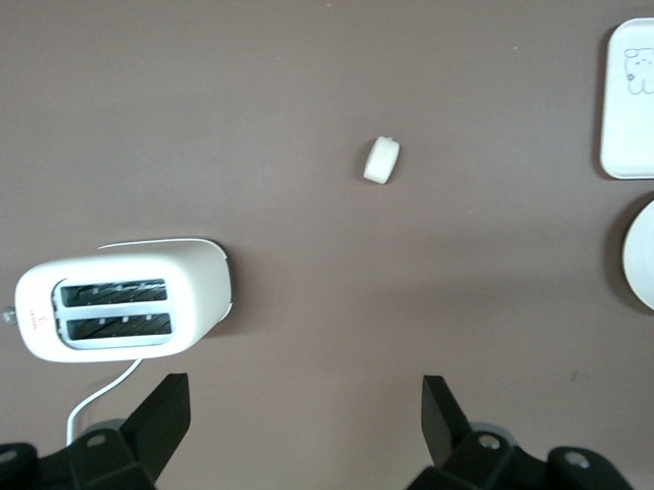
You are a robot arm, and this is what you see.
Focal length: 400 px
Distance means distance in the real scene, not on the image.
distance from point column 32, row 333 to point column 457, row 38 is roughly 68.0 cm
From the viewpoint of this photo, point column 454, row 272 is 61.0 cm away.
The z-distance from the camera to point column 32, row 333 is 46.6 cm.
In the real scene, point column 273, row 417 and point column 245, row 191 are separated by 36.6 cm, point to point.
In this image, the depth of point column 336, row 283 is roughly 61.5 cm.
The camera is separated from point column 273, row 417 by 64.4 cm.
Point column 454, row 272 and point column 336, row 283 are 18.2 cm apart.
